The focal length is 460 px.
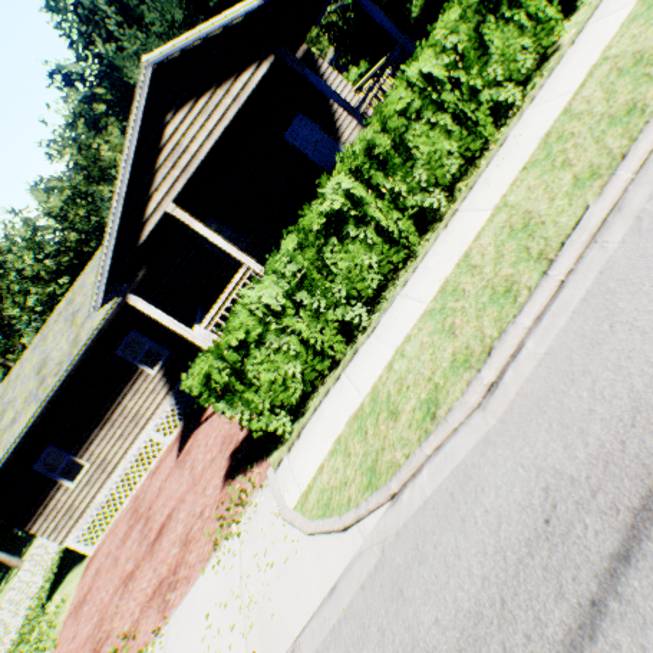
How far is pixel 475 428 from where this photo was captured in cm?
481

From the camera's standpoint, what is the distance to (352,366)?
25.9ft

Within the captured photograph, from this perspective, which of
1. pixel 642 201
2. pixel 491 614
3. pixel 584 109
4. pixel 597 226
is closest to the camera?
pixel 491 614

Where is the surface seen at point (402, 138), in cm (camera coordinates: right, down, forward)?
(137, -341, 800)

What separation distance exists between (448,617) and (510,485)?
1154 millimetres

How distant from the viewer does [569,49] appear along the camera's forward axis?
7.72 metres

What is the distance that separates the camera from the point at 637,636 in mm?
2796

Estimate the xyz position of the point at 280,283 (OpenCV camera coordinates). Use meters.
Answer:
(-0.80, -0.79, 8.05)

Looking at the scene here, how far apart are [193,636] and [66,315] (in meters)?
15.3

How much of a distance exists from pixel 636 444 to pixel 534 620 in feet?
4.66

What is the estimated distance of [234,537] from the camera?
27.0ft

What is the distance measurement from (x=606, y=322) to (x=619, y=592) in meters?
2.17

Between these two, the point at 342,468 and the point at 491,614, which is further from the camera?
the point at 342,468

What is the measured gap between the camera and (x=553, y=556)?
3445 mm

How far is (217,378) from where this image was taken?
7.91 m

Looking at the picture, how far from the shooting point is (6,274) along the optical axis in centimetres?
3796

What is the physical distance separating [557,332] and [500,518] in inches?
73.6

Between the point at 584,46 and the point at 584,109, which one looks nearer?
the point at 584,109

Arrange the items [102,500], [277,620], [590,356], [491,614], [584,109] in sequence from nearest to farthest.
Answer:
[491,614] < [590,356] < [277,620] < [584,109] < [102,500]

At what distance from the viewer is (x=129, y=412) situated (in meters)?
17.4

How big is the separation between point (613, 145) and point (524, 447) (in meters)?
3.75

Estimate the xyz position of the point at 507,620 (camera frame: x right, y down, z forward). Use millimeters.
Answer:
(1305, 2098, 3482)

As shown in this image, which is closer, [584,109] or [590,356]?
[590,356]
